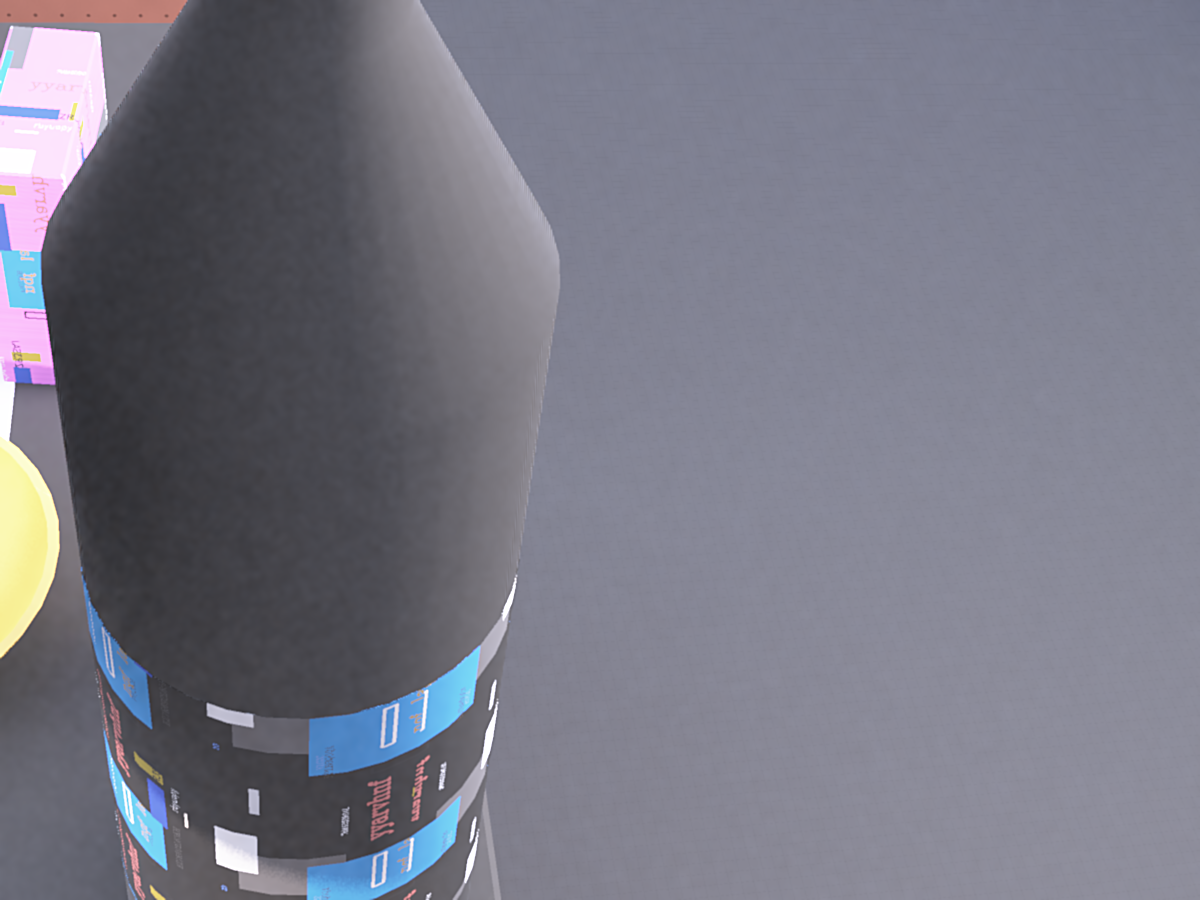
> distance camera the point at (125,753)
Maybe 38.1 cm.
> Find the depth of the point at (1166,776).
About 136.4 cm.
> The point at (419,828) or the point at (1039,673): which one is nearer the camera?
the point at (419,828)
